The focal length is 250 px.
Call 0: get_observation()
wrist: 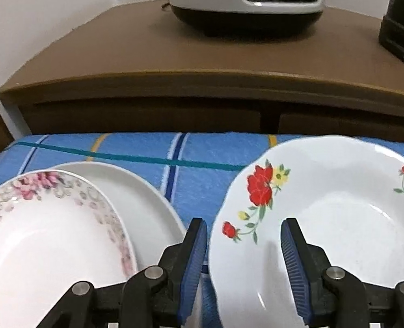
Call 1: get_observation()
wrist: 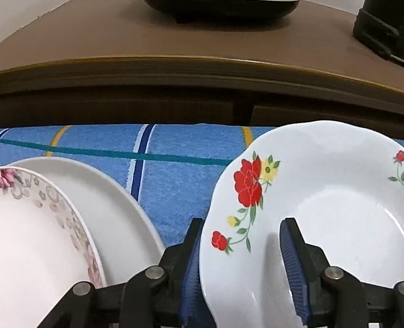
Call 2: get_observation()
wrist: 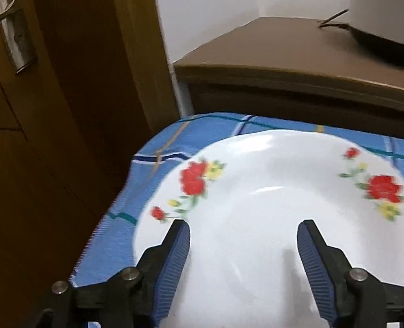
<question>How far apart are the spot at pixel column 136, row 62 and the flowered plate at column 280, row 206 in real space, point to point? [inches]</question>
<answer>9.1 inches</answer>
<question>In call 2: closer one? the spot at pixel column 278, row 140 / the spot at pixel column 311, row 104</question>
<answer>The spot at pixel column 278, row 140</answer>
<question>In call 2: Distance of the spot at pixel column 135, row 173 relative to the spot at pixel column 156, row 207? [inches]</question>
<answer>5.1 inches</answer>
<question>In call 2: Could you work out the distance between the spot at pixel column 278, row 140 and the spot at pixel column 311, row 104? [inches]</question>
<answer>5.1 inches</answer>
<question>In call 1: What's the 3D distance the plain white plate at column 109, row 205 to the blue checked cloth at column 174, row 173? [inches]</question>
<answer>1.9 inches</answer>
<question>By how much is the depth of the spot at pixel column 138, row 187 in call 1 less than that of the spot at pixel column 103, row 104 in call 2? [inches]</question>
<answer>7.5 inches</answer>
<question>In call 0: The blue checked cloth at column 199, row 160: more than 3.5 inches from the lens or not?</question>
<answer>Yes</answer>
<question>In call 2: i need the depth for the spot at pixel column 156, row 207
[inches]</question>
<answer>6.2 inches</answer>
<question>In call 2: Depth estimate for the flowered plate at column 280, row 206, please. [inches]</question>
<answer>6.6 inches</answer>
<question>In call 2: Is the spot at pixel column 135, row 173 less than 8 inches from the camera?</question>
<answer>No</answer>
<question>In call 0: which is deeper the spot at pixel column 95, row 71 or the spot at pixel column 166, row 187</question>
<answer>The spot at pixel column 95, row 71</answer>
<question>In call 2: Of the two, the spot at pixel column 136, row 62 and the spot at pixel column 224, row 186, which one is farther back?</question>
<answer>The spot at pixel column 136, row 62</answer>
